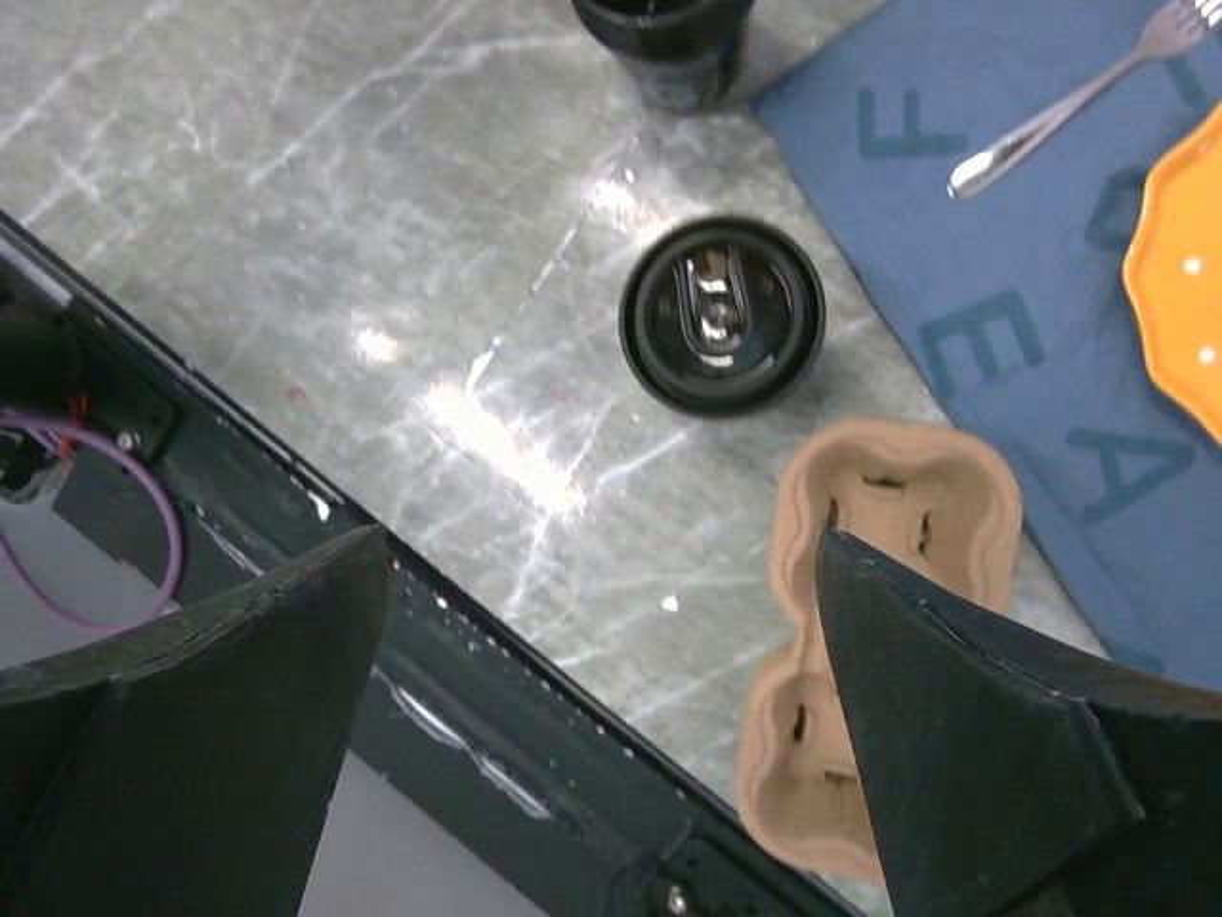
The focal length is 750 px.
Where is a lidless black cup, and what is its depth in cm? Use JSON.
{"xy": [680, 46], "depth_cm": 31.6}
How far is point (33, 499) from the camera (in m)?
0.508
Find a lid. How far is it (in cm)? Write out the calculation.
Position in the image: (722, 316)
Opposite edges: (621, 316), (823, 316)
Apparent size = 823 - 621 = 202 px
True size ≈ 8.7 cm
Distance from the camera = focal length × true size / apparent size = 750 × 8.7 / 202 = 32.3 cm
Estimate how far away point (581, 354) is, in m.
0.436
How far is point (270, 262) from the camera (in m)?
0.473
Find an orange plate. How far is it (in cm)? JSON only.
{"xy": [1173, 262], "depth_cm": 36.4}
